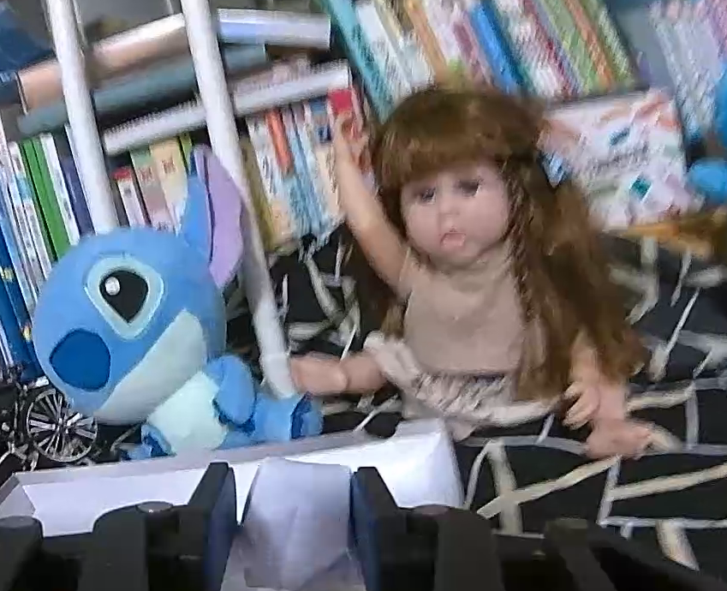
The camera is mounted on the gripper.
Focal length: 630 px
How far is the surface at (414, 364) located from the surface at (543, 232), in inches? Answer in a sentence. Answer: The surface at (414, 364) and the surface at (543, 232) sit about 5.1 inches from each other.
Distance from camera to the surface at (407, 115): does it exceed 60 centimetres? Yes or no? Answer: no
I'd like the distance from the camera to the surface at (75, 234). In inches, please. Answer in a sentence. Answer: From the viewpoint of this photo, the surface at (75, 234) is 19.2 inches away.
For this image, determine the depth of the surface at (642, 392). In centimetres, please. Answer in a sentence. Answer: The surface at (642, 392) appears at a camera distance of 39.6 centimetres.
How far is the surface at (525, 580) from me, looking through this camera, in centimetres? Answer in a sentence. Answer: The z-distance from the camera to the surface at (525, 580) is 8.4 centimetres.
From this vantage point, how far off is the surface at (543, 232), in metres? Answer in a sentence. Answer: The estimated depth of the surface at (543, 232) from the camera is 0.361 metres.
